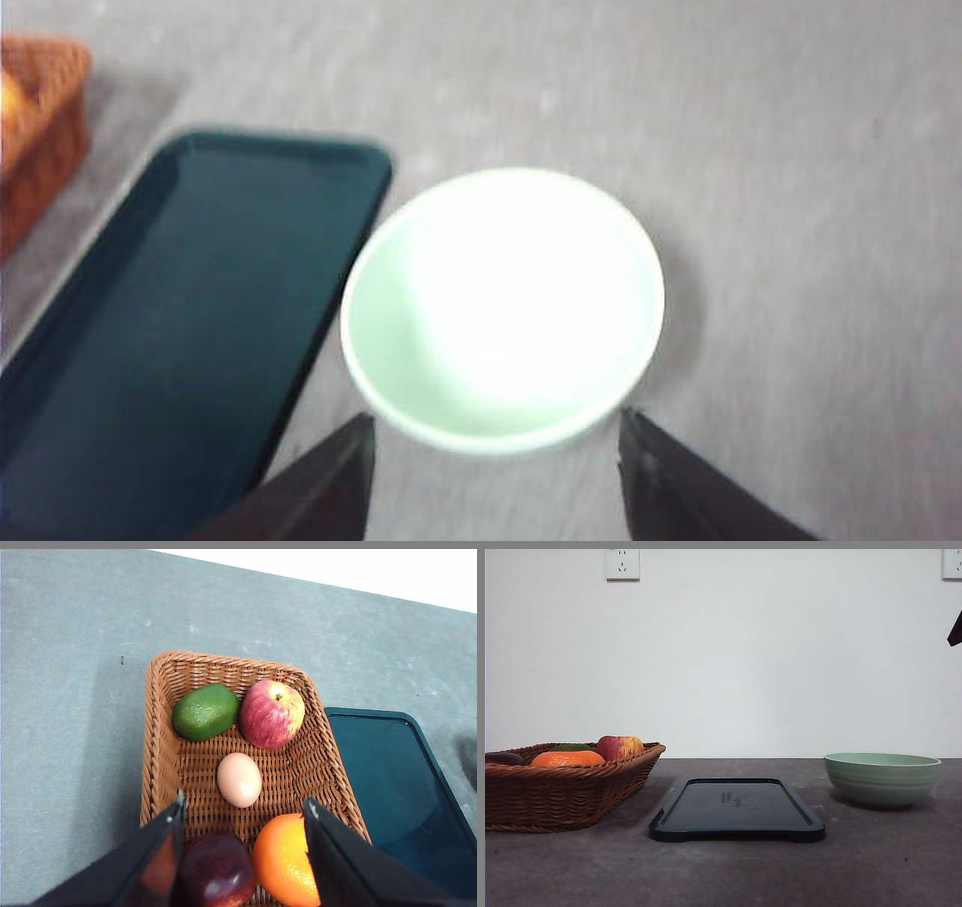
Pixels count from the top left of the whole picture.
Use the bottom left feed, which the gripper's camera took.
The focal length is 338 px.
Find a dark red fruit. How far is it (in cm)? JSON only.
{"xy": [215, 873], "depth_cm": 24.9}
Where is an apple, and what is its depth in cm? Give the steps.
Position in the image: (271, 714)
Edge pixels: (260, 747), (282, 683)
Apparent size = √((282 - 260)² + (747 - 683)²) = 68 px
Actual size ≈ 7.6 cm
Distance = focal length · actual size / apparent size = 338 · 7.6 / 68 = 37.8 cm
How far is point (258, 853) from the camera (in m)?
0.287
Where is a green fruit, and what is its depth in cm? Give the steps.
Position in the image: (205, 711)
Edge pixels: (173, 729), (236, 696)
Apparent size = √((236 - 173)² + (729 - 696)²) = 71 px
Actual size ≈ 7.7 cm
Distance = focal length · actual size / apparent size = 338 · 7.7 / 71 = 36.7 cm
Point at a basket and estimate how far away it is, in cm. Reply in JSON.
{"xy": [160, 772], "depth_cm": 29.7}
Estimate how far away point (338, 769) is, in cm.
34.7
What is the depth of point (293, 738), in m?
0.381
